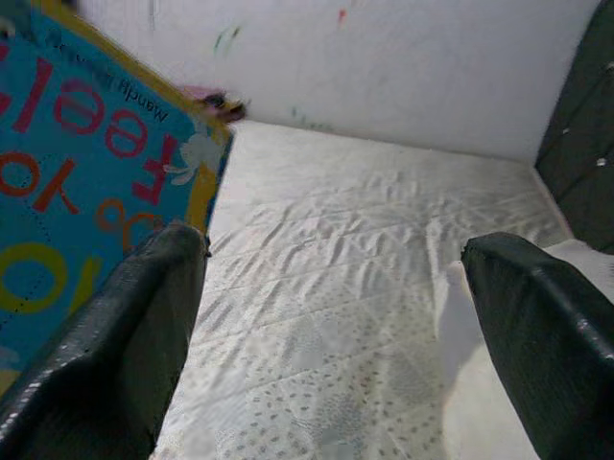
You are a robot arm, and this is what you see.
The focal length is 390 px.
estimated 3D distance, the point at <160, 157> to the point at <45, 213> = 7.0 centimeters
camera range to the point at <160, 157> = 23.3 centimeters
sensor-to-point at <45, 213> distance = 18.4 centimeters
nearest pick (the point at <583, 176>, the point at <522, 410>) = the point at <522, 410>
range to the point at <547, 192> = 106.9 centimeters
